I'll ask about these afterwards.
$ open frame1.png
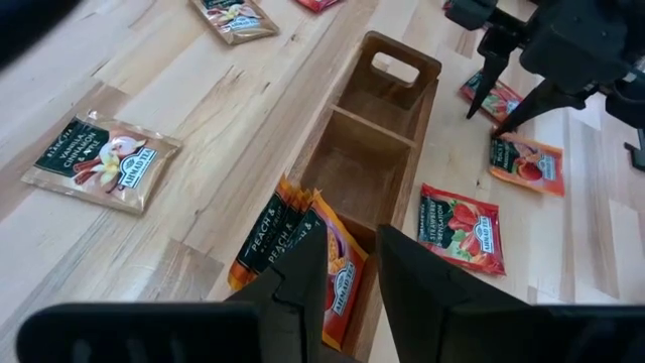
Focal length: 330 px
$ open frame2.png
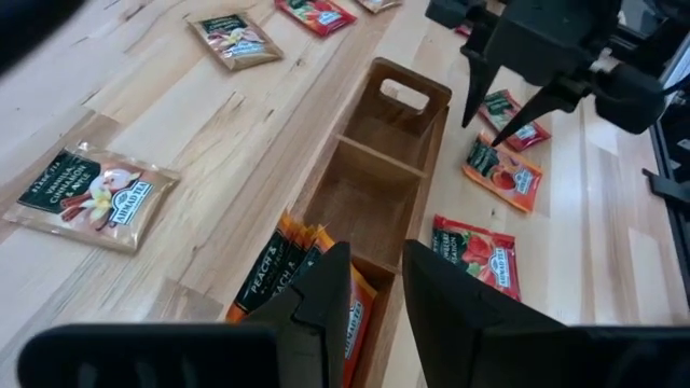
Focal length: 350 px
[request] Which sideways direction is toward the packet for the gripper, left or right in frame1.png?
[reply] right
